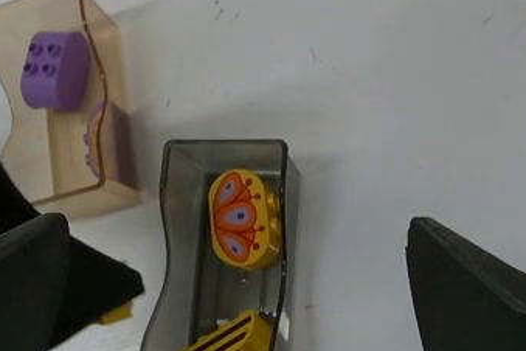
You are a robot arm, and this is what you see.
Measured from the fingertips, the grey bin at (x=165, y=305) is 249 mm away.
